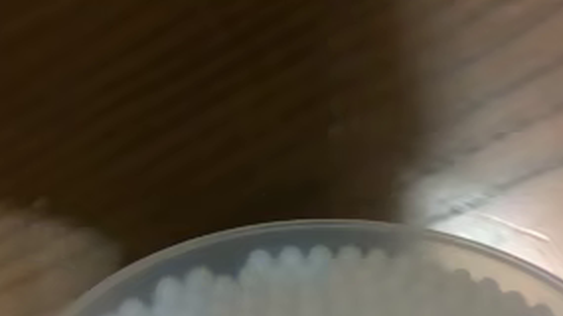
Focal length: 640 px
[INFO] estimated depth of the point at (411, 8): 11.8 centimeters
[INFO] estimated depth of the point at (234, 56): 12.0 centimeters
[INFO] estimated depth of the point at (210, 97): 12.3 centimeters
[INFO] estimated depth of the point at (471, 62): 12.1 centimeters
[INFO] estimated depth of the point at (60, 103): 12.3 centimeters
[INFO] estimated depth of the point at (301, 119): 12.4 centimeters
